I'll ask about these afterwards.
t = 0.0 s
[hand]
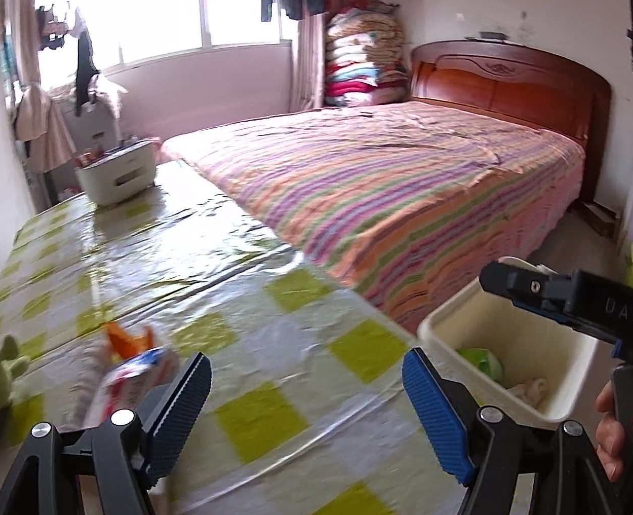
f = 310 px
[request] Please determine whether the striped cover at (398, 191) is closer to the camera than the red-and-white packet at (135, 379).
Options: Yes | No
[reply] No
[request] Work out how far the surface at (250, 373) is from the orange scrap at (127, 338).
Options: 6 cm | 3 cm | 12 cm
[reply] 12 cm
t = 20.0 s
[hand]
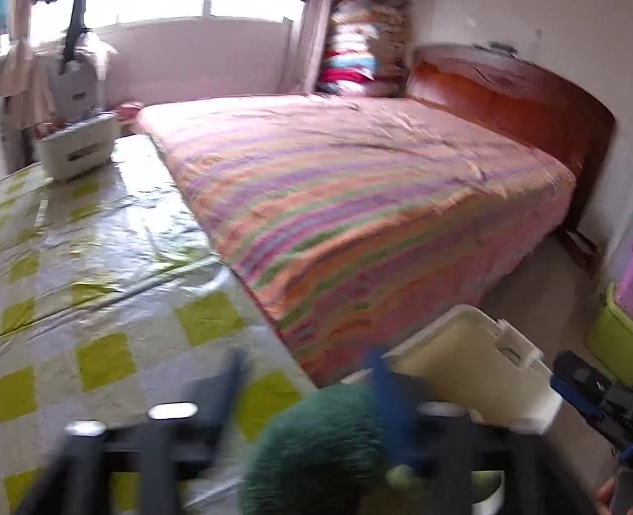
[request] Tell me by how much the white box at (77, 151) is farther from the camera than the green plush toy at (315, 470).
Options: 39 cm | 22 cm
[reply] 39 cm
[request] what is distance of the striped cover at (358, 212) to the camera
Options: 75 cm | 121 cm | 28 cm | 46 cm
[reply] 46 cm
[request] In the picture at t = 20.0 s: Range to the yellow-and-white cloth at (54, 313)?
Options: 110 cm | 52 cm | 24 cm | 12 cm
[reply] 24 cm
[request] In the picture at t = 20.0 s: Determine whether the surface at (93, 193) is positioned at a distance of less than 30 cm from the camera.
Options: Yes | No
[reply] No
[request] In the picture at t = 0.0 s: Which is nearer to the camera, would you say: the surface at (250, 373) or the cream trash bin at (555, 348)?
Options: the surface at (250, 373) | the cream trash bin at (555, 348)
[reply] the surface at (250, 373)
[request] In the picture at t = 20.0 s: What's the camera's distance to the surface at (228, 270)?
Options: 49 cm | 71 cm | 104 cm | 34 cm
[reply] 34 cm
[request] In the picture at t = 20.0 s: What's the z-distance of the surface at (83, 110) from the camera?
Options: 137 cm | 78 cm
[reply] 137 cm
